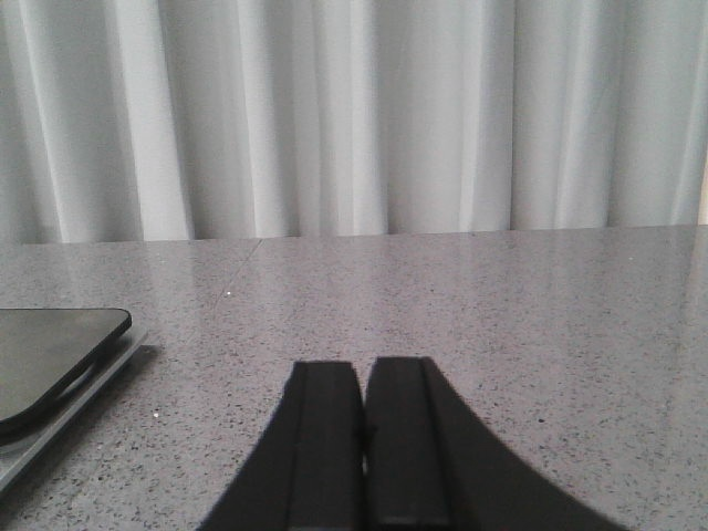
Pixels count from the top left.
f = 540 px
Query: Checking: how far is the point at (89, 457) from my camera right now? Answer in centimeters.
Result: 29.9 cm
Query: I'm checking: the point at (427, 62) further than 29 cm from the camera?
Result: yes
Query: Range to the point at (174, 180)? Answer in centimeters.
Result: 70.0 cm
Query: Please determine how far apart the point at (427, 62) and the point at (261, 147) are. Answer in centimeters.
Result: 22.9 cm
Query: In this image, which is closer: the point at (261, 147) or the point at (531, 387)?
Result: the point at (531, 387)
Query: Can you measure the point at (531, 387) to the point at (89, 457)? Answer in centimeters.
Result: 26.6 cm
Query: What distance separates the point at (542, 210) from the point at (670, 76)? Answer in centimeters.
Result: 21.0 cm
